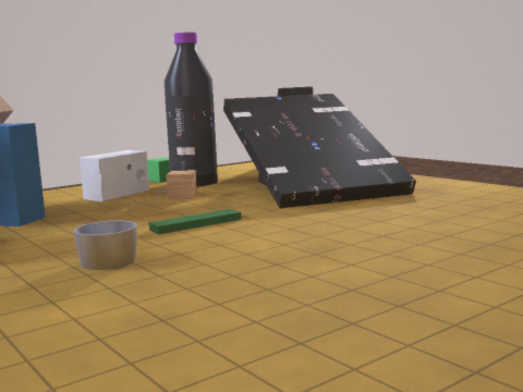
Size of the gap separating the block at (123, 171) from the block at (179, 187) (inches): 2.1 in
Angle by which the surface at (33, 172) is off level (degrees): 90°
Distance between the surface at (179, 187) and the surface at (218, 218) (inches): 5.7 in
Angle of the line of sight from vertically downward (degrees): 79°
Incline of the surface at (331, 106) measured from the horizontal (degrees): 24°
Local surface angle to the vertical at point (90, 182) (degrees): 0°
